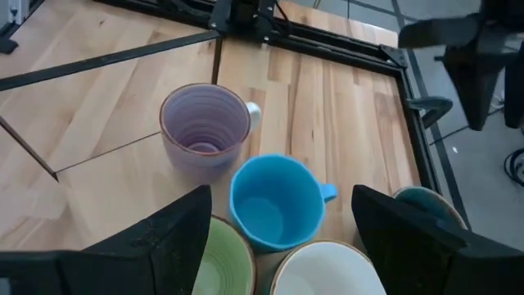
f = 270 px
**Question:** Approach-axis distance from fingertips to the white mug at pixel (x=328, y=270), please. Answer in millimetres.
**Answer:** 61 millimetres.

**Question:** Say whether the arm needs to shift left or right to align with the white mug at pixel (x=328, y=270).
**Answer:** Right.

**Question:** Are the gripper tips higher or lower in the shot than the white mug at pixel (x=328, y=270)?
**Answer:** Higher.

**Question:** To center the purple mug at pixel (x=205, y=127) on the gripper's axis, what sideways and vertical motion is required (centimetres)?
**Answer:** 7.9 centimetres left, 3.4 centimetres down.

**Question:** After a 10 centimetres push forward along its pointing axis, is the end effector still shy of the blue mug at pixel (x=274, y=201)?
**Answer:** Yes.

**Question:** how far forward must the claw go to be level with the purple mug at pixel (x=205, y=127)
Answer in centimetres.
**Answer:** 21.9 centimetres.

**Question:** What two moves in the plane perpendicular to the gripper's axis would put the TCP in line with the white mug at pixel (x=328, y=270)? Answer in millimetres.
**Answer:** 42 millimetres right, 103 millimetres down.

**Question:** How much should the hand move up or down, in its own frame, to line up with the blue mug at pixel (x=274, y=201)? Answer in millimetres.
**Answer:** 118 millimetres down.

